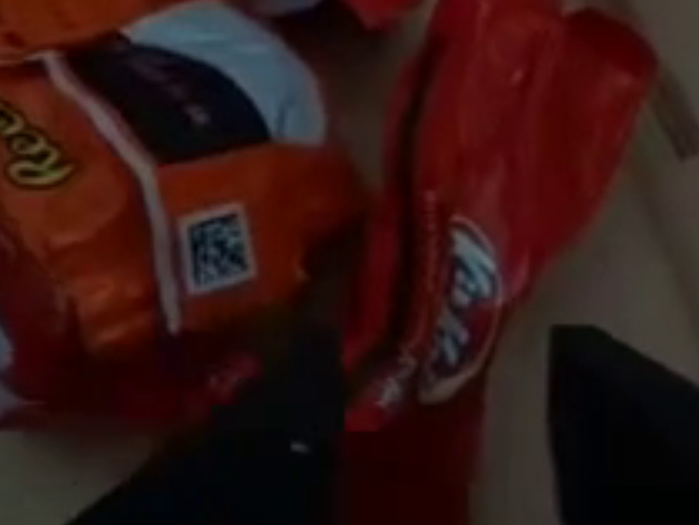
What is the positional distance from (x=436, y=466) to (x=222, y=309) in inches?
1.13

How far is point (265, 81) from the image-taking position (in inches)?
4.81

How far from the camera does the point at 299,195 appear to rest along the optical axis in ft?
0.383

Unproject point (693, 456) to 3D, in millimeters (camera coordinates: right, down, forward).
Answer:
(24, 13, 76)

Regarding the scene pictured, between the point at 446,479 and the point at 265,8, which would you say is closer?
the point at 446,479

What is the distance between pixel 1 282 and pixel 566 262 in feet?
0.216

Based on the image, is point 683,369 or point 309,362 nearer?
point 309,362

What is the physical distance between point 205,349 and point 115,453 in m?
0.027

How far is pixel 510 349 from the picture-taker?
13.0 centimetres

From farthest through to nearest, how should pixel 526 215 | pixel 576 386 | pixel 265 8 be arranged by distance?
1. pixel 265 8
2. pixel 526 215
3. pixel 576 386

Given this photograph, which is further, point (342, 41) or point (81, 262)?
point (342, 41)

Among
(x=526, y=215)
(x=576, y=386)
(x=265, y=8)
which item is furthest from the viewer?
(x=265, y=8)

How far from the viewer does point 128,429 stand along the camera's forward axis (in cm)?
13.4

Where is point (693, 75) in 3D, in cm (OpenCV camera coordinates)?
(4.4, -2.4, 13.8)

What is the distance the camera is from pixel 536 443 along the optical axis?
0.126 meters

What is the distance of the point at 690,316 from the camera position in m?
0.128

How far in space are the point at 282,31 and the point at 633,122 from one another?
0.163 ft

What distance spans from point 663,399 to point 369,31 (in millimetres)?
75

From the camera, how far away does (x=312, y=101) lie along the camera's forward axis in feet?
0.407

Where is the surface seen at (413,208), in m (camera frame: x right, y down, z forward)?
(0.007, -0.006, 0.112)

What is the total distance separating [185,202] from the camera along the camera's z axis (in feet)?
0.372

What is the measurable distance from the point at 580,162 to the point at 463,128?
0.052 ft

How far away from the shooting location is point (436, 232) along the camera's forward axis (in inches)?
4.36
